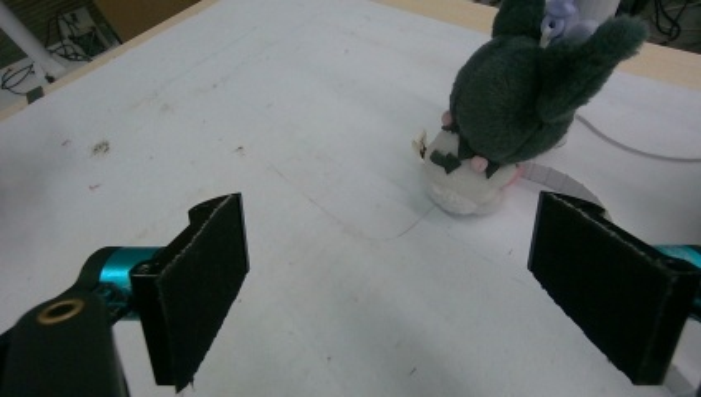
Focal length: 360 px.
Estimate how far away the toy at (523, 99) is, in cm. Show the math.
Physical size ≈ 5.6 cm
Edges: (473, 57), (564, 134)
Size in pixels = sqrt((564 - 473)^2 + (134 - 57)^2) = 119 px
Depth = focal length * physical size / size in pixels = 360 * 5.6 / 119 = 16.9 cm
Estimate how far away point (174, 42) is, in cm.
46.7
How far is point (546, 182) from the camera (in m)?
0.230
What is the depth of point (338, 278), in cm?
21.8
